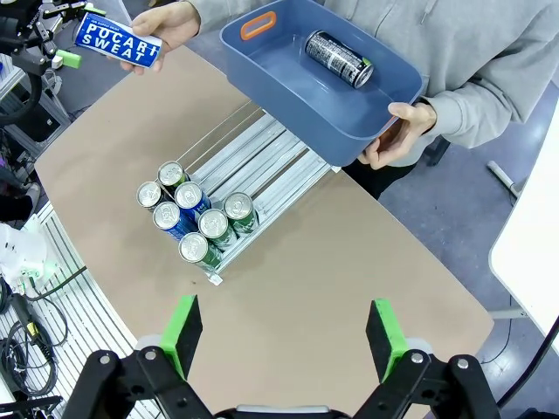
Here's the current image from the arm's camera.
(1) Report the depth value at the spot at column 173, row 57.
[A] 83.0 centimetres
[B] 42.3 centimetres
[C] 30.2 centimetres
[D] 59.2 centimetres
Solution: A
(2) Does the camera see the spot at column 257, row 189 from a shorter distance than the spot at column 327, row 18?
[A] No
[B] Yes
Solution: A
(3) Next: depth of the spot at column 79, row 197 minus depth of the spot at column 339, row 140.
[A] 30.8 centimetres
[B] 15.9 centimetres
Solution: A
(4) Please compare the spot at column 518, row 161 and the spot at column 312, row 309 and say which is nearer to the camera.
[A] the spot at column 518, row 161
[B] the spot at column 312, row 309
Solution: B
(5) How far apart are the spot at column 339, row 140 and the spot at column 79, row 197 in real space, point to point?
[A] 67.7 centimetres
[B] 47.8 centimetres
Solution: A
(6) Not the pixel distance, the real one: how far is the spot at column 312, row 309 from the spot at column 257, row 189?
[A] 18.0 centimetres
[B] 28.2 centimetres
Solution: B
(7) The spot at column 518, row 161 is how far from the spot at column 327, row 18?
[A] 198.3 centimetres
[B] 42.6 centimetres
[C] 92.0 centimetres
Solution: A
